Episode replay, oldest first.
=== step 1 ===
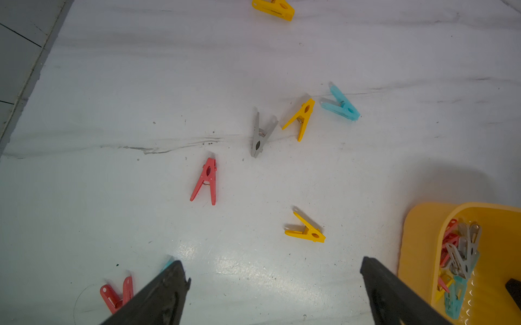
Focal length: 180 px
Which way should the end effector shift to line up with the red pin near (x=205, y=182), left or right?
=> left
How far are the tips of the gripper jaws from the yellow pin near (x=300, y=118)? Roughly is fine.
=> 19 centimetres
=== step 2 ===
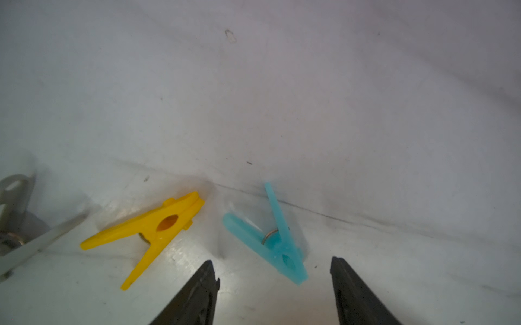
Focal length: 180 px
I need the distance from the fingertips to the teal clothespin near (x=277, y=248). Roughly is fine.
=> 1 centimetre
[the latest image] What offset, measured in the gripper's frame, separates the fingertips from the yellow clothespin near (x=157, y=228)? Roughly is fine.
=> left by 5 centimetres / up by 2 centimetres / forward by 0 centimetres
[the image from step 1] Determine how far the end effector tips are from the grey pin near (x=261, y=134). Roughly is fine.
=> 17 centimetres
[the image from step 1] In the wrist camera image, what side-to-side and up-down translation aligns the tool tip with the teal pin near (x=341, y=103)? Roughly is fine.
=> right by 11 centimetres / up by 4 centimetres
